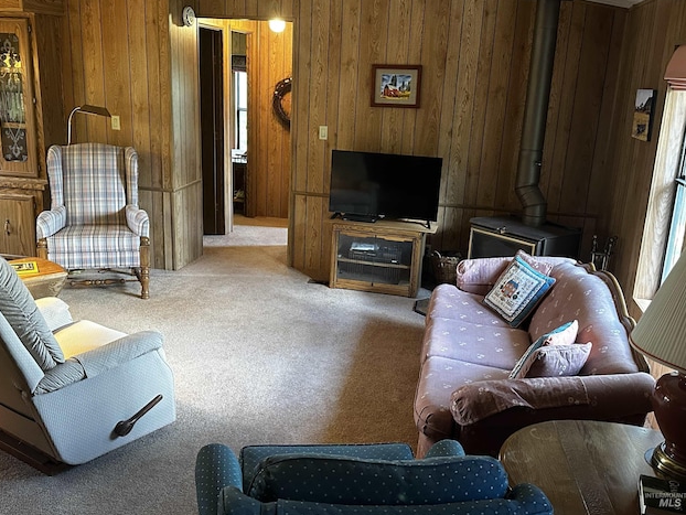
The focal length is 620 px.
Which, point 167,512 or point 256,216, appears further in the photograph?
point 256,216

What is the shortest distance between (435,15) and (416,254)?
1.87 m

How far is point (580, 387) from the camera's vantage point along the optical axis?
2169mm

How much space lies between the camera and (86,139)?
542cm

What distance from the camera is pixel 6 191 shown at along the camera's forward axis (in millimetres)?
5262

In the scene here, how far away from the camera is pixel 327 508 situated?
1.20m

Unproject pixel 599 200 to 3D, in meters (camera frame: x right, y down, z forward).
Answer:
(2.04, -0.46, 4.96)

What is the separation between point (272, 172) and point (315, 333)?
365cm

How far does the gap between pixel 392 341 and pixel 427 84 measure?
2145 mm

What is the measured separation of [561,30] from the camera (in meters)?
4.68

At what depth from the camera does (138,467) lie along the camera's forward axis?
2.73 meters

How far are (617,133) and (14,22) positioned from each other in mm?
4705

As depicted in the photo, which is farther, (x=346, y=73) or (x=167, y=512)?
(x=346, y=73)

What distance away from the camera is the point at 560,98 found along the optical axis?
4825 millimetres

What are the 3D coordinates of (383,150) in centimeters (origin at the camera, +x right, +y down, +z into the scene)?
(34, -89, 520)

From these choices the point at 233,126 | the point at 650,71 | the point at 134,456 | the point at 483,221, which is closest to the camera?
the point at 134,456

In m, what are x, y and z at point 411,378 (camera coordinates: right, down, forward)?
(0.40, 0.71, 3.66)

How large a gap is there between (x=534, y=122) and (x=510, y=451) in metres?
3.19

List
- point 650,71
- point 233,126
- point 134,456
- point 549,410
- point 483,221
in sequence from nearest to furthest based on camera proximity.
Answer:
point 549,410 < point 134,456 < point 650,71 < point 483,221 < point 233,126

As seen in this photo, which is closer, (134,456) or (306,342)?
(134,456)

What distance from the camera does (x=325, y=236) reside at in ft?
18.0

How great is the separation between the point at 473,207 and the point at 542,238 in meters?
0.97

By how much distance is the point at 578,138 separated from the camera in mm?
4884
